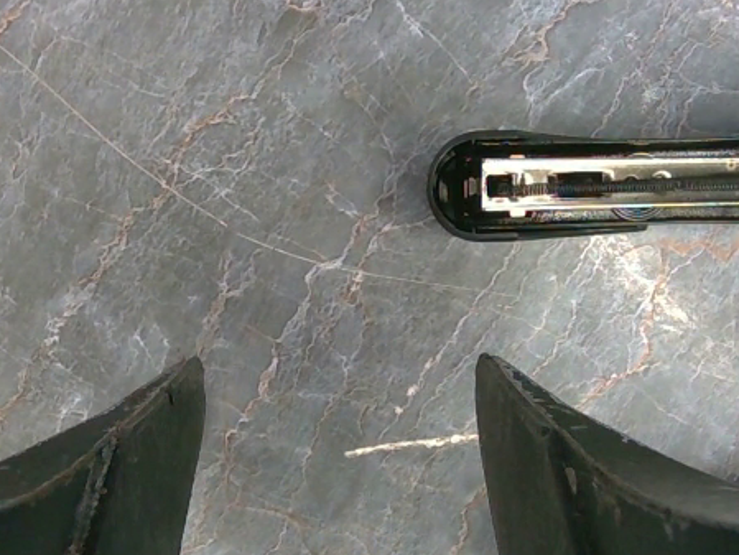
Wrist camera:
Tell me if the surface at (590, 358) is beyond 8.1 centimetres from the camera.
yep
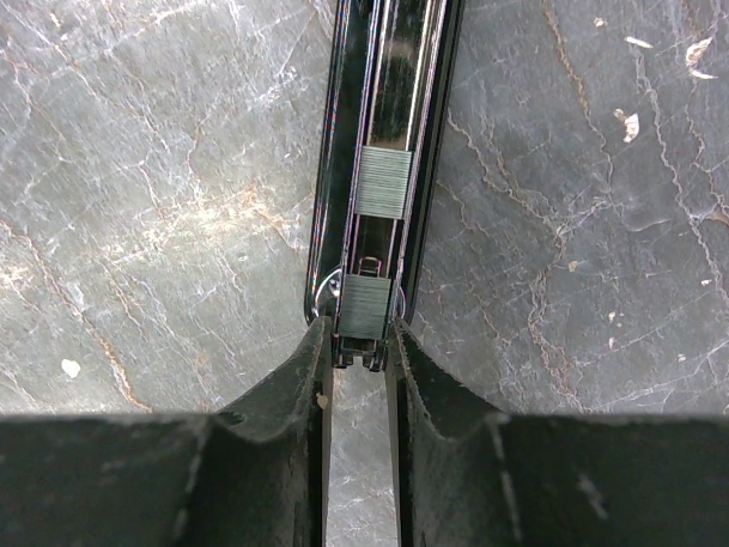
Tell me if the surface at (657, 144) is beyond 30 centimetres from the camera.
nope
